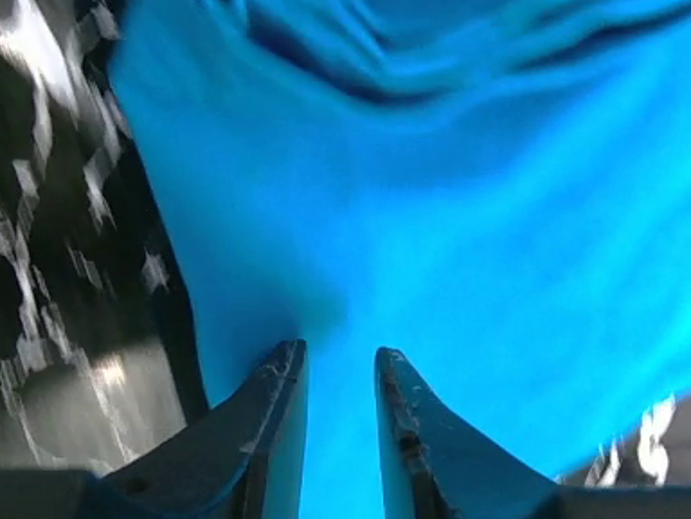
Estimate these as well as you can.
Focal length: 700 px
> Which lies at a shorter distance from the camera: the spot at 463,119 or the spot at 603,438? Use a full sentence.
For the spot at 463,119 versus the spot at 603,438, closer to the camera is the spot at 463,119.
> Who's closer to the camera, the spot at 384,404 or the spot at 333,325? Use a full sentence.
Out of the spot at 384,404 and the spot at 333,325, closest to the camera is the spot at 384,404.
> Is the spot at 191,175 nearer the camera than the spot at 364,271, or is it the reverse? Use a full sentence.
Between the spot at 191,175 and the spot at 364,271, the lens is nearest to the spot at 191,175.
> how far away is the spot at 353,78 from the camera in this shot
(Unit: inches) Roughly is fine. Use a full sentence.
The distance from the camera to the spot at 353,78 comes out to 6 inches.
> Measure the spot at 463,119 to the spot at 353,78, straight line. (Unit: inches) Roughly is fine. Use a full sentence.
The 3D distance between the spot at 463,119 and the spot at 353,78 comes to 1 inch.
> What's the straight distance from the spot at 333,325 over to the spot at 191,175? (Unit: inches) Roughly is fine. Use a full sentence.
distance from the spot at 333,325 to the spot at 191,175 is roughly 2 inches
